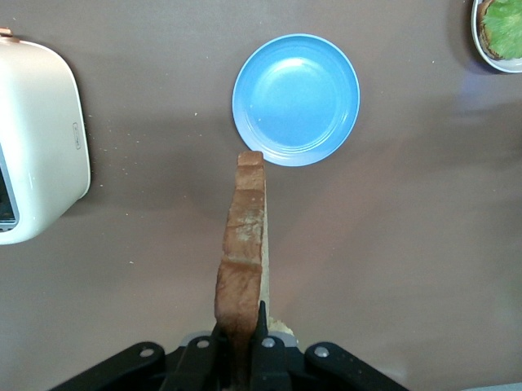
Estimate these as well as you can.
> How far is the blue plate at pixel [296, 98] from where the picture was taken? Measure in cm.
Somewhere near 49.6 cm.
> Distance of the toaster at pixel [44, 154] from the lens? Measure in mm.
Depth: 363 mm.
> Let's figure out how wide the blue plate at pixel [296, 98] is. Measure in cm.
Best guess: 19.7 cm.
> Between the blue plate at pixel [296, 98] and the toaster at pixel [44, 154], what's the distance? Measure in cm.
Looks like 35.0 cm.
